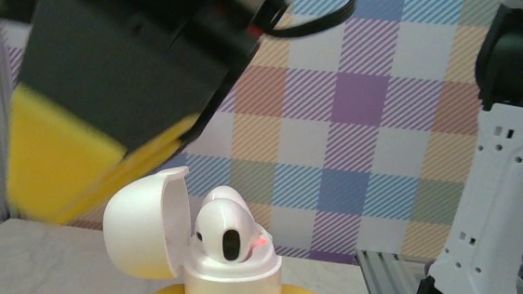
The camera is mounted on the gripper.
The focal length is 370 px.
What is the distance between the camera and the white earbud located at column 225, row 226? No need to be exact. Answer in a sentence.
The camera is 7cm from the white earbud located at column 225, row 226.
